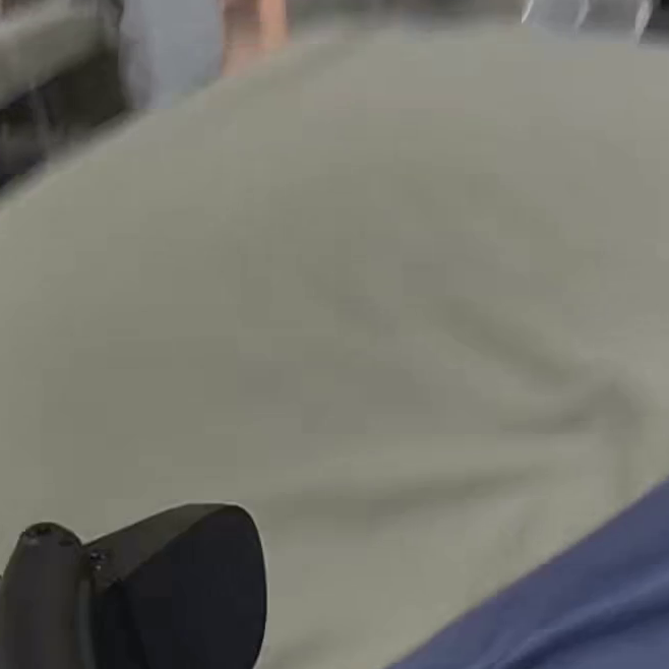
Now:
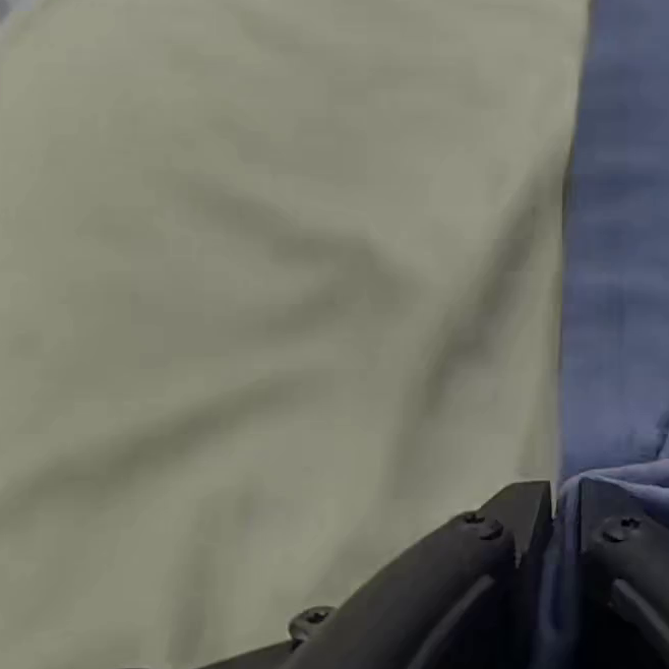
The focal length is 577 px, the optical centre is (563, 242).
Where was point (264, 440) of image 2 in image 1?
[528, 503]
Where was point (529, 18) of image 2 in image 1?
out of view
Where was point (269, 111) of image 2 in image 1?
[507, 269]
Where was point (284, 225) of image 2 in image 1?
[535, 358]
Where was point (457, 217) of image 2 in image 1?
[668, 378]
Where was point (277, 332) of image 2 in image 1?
[536, 432]
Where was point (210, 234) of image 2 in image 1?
[470, 351]
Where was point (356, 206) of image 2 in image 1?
[592, 357]
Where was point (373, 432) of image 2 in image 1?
[614, 508]
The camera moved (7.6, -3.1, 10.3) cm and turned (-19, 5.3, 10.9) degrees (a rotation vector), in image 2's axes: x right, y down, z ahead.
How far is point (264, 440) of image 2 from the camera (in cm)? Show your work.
Match in image 1: (528, 503)
Lens distortion: too large to triangulate
Depth by eye ≈ 17.3 cm
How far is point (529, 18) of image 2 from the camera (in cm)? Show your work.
Match in image 1: out of view, so can't triangulate
Depth by eye ≈ 32.7 cm
